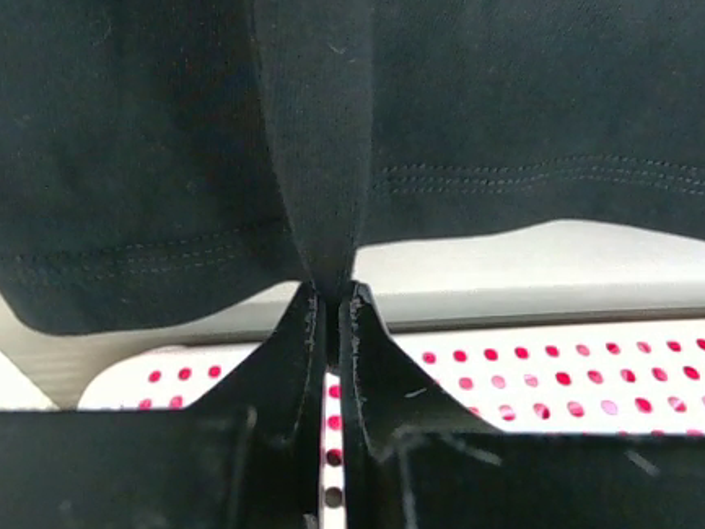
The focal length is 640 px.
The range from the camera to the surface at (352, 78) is 11.5 cm.
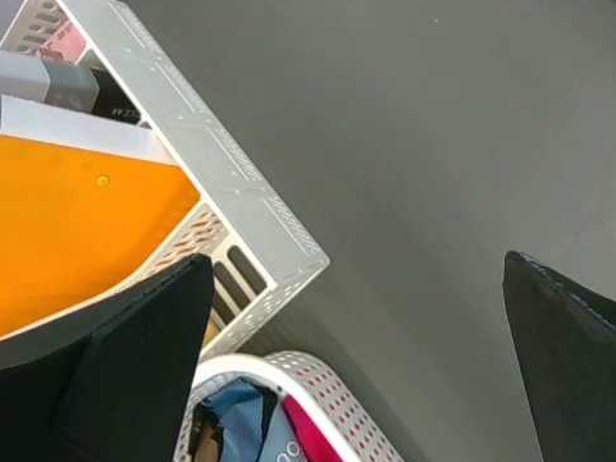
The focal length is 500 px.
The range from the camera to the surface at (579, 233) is 33.4 cm.
